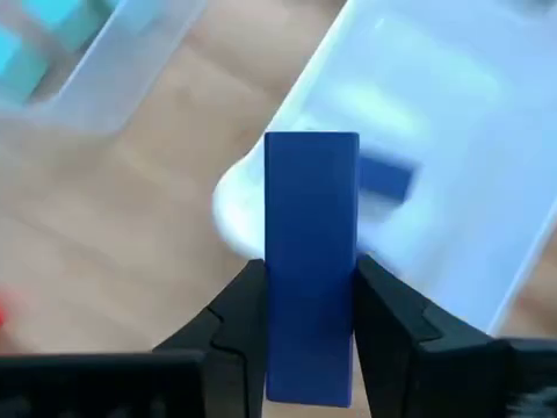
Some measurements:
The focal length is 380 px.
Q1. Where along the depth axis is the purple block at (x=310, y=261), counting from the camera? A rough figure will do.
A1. 95 millimeters

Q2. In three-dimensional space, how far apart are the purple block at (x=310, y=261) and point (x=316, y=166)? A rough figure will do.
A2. 24 millimeters

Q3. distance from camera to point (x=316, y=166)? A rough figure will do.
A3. 92 millimeters

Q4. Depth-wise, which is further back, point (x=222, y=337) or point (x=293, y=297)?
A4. Point (x=293, y=297)

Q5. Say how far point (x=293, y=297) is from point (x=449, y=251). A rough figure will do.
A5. 185 millimeters

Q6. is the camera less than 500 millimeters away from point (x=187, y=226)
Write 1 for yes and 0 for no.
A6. 1

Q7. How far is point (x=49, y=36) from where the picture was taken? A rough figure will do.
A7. 248 millimeters

